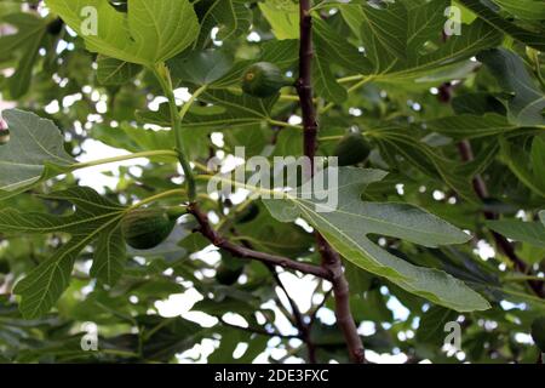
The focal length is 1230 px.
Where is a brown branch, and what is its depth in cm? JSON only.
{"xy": [252, 252], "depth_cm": 100.3}
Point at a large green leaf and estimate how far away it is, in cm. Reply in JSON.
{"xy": [386, 223], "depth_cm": 92.6}
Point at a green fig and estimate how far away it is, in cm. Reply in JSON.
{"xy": [147, 228], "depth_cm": 97.4}
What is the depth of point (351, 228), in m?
0.908
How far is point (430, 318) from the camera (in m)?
1.159
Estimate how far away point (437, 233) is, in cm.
90.7
